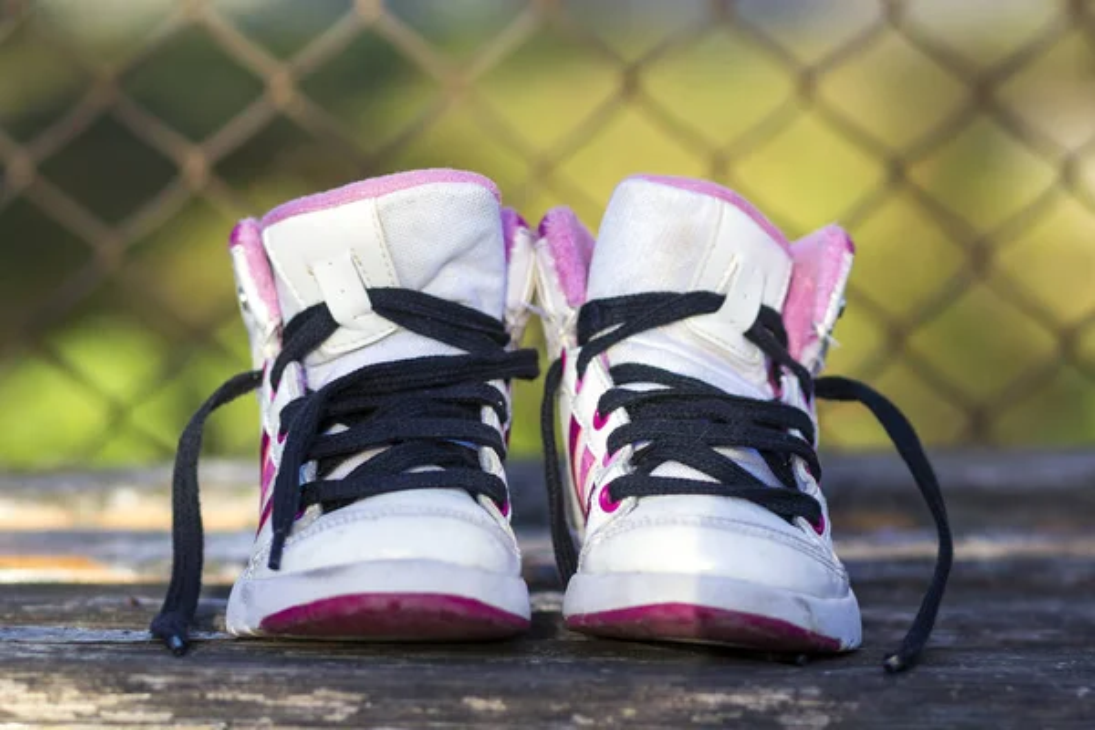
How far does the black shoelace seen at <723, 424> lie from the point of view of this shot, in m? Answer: Looks like 0.529 meters.
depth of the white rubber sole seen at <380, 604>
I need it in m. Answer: Somewhere near 0.471 meters.
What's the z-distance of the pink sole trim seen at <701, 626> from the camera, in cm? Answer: Roughly 47.7 centimeters from the viewpoint.
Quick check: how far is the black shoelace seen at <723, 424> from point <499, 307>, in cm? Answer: Just about 7.7 centimeters.
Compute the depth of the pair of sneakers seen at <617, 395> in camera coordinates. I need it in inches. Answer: The pair of sneakers seen at <617, 395> sits about 21.2 inches away.
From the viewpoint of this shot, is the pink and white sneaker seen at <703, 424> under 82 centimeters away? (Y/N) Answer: Y.
